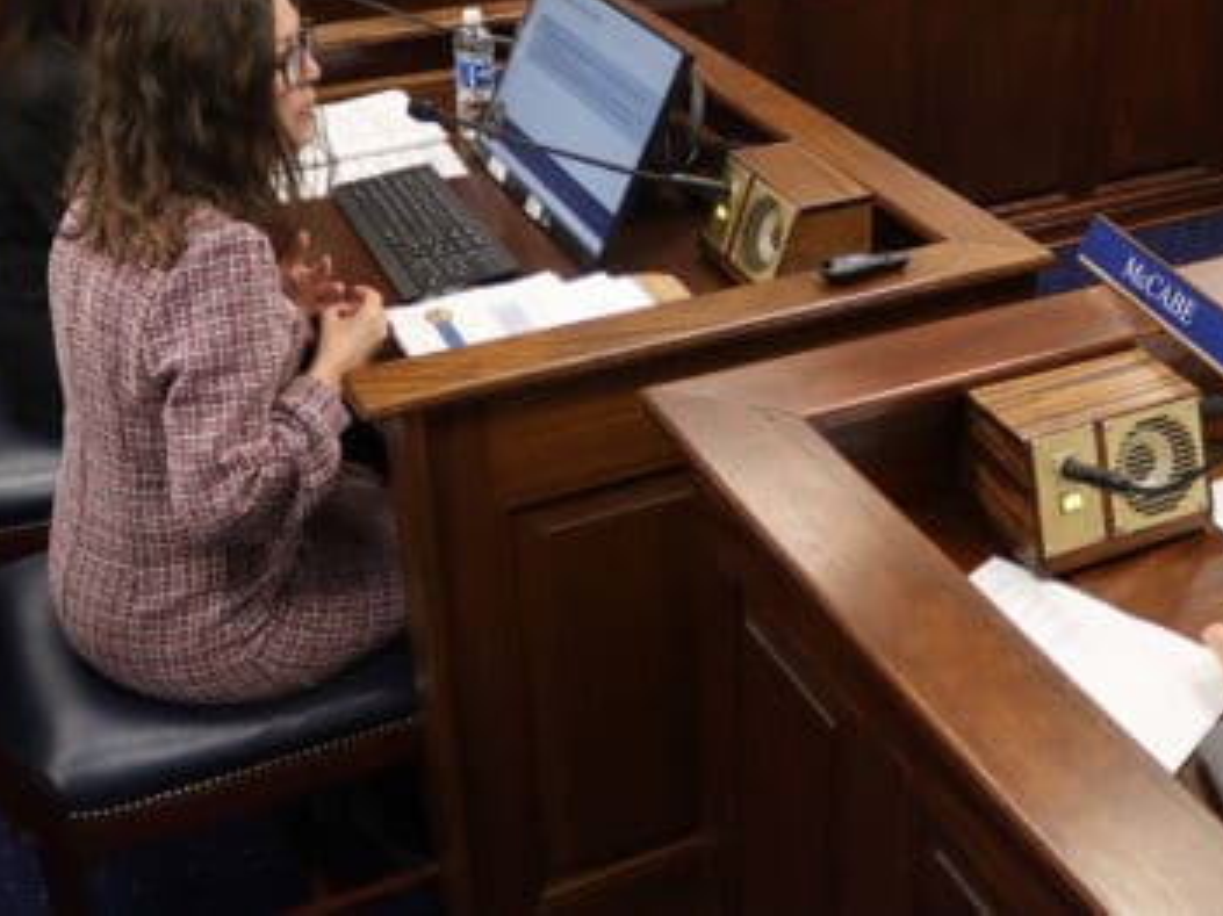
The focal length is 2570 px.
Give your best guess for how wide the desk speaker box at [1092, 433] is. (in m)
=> 0.18
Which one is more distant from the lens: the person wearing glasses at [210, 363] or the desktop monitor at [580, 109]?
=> desktop monitor
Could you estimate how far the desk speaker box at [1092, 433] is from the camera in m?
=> 2.41
